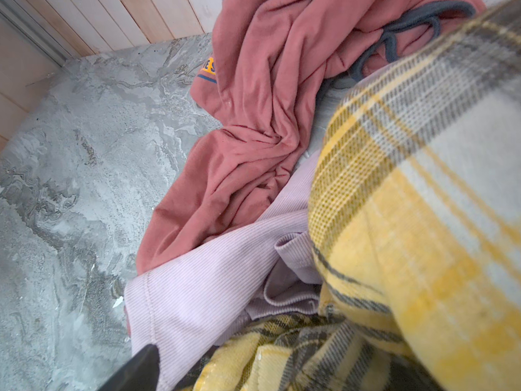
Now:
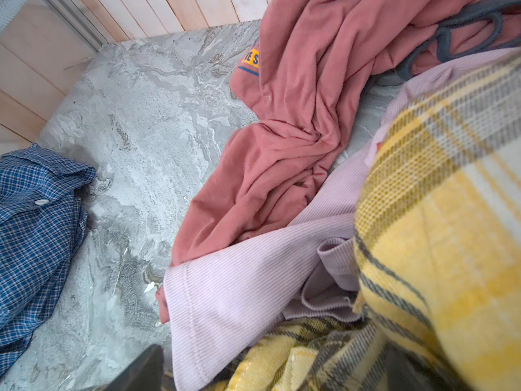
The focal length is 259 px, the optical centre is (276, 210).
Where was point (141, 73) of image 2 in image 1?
[106, 86]
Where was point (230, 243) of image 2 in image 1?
[191, 248]
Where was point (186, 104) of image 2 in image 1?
[153, 115]
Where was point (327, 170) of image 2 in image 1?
[289, 171]
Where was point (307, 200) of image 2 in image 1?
[270, 201]
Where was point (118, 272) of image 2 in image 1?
[84, 289]
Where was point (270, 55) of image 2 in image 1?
[225, 62]
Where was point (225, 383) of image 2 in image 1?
[189, 388]
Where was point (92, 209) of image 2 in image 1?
[57, 227]
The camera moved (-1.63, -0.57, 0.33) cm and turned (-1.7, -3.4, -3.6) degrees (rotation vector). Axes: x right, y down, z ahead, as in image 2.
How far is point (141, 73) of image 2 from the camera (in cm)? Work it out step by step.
Match in image 1: (106, 86)
Lens distortion: small, but non-square pixels can throw off triangulation
Depth ≈ 46.2 cm
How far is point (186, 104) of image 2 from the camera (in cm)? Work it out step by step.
Match in image 1: (153, 115)
Lens distortion: small, but non-square pixels can throw off triangulation
Depth ≈ 36.0 cm
